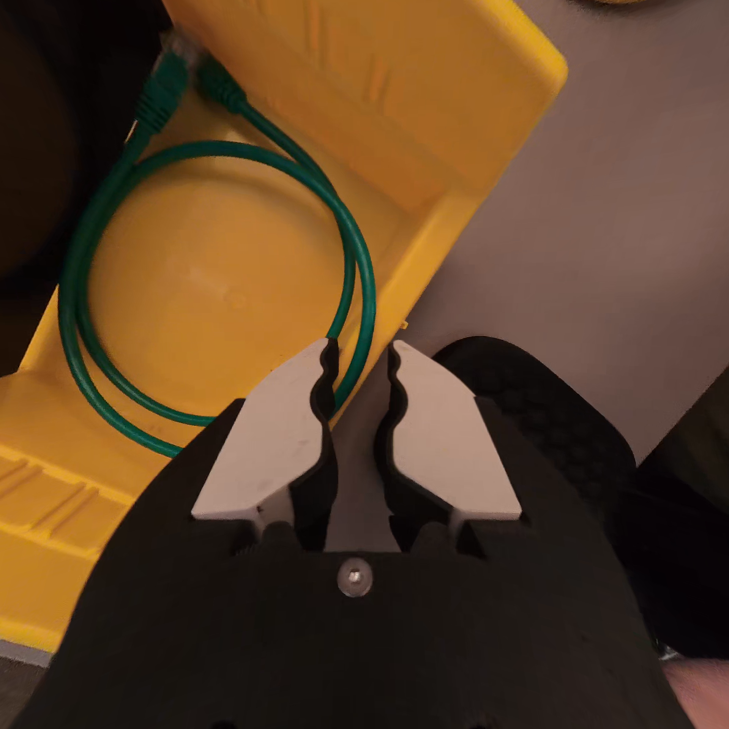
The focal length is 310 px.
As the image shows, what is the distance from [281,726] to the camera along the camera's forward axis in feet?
0.121

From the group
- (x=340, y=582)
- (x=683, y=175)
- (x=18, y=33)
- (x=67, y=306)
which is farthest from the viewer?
(x=683, y=175)

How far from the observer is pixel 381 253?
0.567 feet

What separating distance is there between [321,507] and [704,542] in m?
0.543

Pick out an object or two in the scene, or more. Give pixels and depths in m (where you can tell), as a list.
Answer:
- coiled green cord (355, 252)
- yellow tray (394, 118): 0.108 m

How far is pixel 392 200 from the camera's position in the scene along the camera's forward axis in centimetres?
16.4

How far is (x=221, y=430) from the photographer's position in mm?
83

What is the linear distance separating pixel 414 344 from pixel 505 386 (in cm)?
6.1

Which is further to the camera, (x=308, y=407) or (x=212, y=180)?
(x=212, y=180)

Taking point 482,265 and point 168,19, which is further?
point 482,265

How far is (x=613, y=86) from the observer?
0.168 meters

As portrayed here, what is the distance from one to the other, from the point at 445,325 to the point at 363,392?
0.066m

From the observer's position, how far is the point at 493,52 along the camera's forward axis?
7.3cm

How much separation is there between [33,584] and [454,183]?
0.680 ft

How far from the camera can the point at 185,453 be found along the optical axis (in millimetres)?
76

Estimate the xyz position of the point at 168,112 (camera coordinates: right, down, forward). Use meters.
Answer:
(-0.085, -0.109, 0.132)

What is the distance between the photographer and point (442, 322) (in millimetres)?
191

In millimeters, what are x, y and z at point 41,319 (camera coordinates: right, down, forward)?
(-167, -23, 158)
